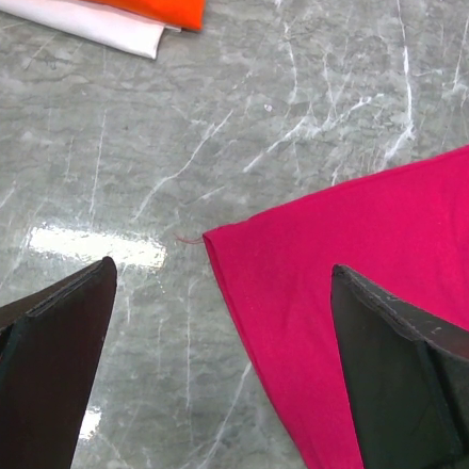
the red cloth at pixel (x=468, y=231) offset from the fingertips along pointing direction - 16.9 cm
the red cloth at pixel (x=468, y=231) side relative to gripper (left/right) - right
